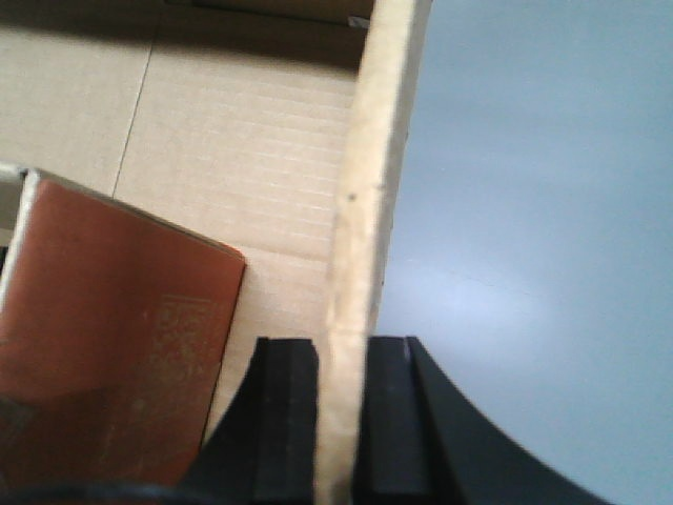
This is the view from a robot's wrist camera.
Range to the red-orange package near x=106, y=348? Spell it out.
sixteen centimetres
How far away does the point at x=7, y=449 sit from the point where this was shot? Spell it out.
thirteen centimetres
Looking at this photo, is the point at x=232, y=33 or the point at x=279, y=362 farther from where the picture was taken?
the point at x=232, y=33
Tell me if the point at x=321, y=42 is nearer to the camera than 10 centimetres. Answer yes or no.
no
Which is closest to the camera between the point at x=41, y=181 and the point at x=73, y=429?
the point at x=41, y=181
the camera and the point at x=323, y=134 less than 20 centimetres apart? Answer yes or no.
no
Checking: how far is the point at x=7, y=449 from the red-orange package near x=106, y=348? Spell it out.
four centimetres
